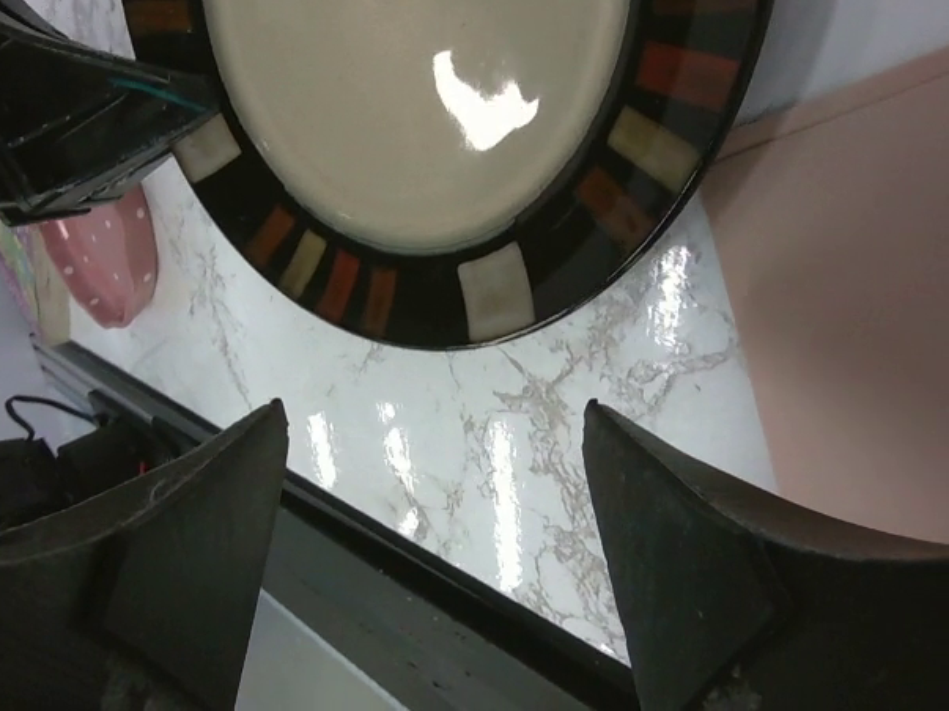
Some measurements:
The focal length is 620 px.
(1) Is the pink dotted plate at x=104, y=255 sitting left or right of the fingertips?
Solution: left
(2) How much more forward travel do the fingers need to be level with the pink dotted plate at x=104, y=255?
Solution: approximately 27.2 cm
